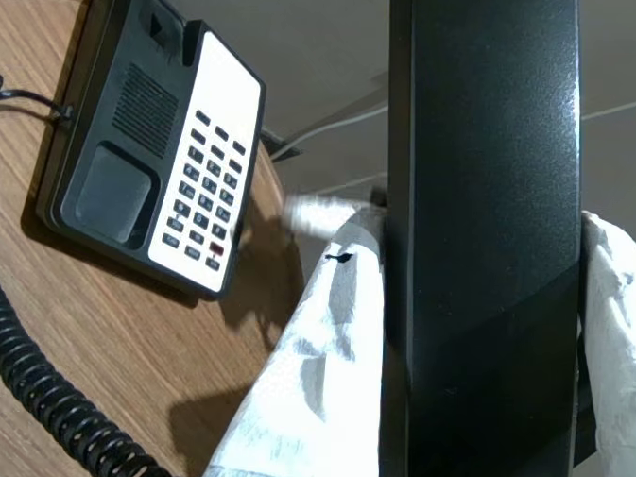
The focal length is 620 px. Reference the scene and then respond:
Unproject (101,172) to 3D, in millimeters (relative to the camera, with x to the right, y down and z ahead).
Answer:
(-135, -42, 423)

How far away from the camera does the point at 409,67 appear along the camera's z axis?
0.10 m

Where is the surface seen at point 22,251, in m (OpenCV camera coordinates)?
(-0.173, 0.009, 0.402)

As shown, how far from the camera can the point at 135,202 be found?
0.44 m

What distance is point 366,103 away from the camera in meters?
0.93

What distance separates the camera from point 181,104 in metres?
0.48

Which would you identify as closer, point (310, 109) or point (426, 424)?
point (426, 424)

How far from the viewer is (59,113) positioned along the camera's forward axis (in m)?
0.43

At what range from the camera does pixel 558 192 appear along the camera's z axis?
9.6 cm

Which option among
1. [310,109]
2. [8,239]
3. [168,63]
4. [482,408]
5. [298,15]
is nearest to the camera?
[482,408]

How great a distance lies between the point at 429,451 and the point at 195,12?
2.193 feet

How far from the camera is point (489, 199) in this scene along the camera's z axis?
0.10 m

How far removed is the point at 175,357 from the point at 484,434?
0.42 m

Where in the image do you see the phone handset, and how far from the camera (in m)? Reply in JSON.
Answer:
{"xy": [483, 149], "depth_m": 0.097}

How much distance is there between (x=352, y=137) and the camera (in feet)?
3.45

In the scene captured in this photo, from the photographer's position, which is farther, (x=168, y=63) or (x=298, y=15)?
(x=298, y=15)

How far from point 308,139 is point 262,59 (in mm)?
265

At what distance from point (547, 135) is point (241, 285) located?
0.49 meters
